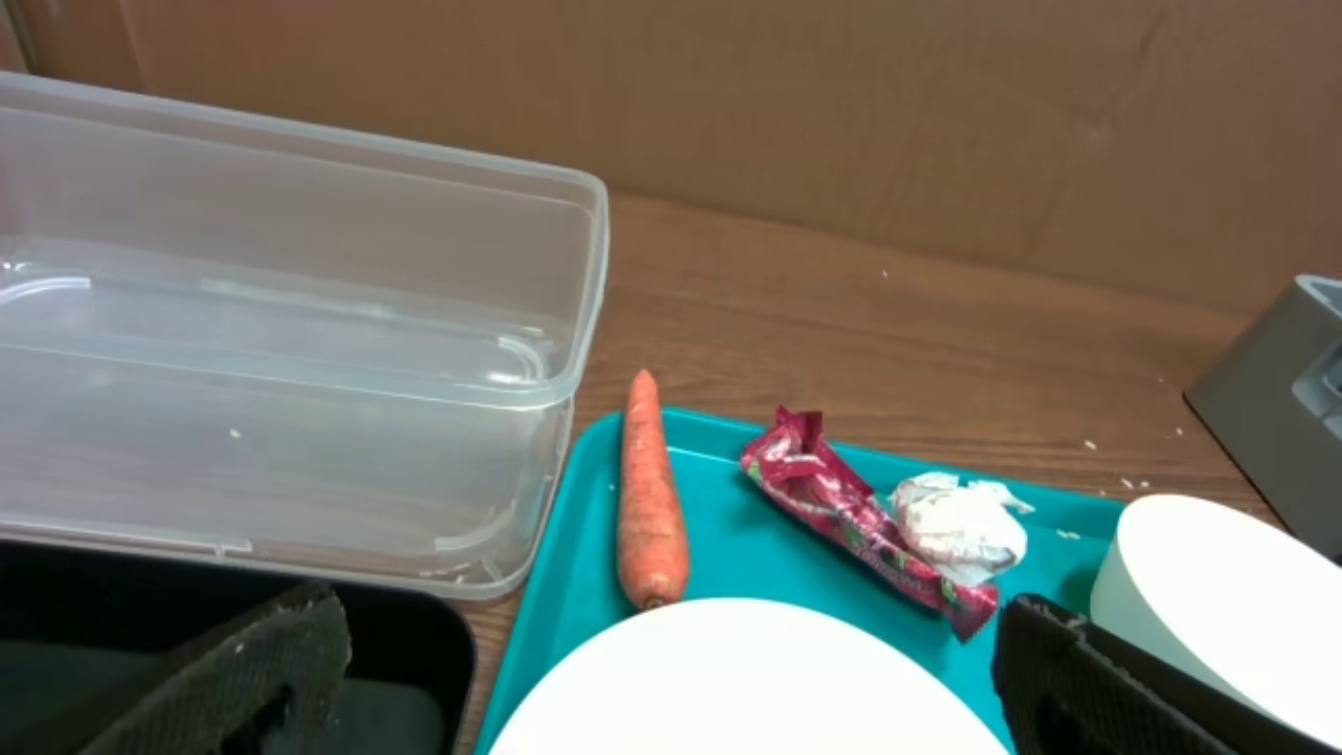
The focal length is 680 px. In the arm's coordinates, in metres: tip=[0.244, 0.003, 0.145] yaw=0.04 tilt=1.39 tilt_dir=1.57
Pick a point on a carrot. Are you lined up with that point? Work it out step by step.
Carrot: at (651, 537)
Where the gripper would land if lowered vertically: below the picture
Gap right in the picture ~ 0.018 m
Gap up in the picture ~ 0.122 m
Picture right, in the arm's axes = (cos(yaw), sin(yaw)) = (cos(0.04), sin(0.04)) = (0.999, 0.040)
Picture up, in the arm's axes = (-sin(yaw), cos(yaw)) = (-0.040, 0.999)
Move = gap right * picture right + gap up * picture up = 0.018 * (0.999, 0.040) + 0.122 * (-0.040, 0.999) = (0.013, 0.123) m
Target = tip + move = (0.244, 0.003) + (0.013, 0.123) = (0.257, 0.126) m
Length of the move = sqrt(0.013**2 + 0.123**2) = 0.124 m
Lined up (within 0.02 m)? 0.124 >= 0.02, so no
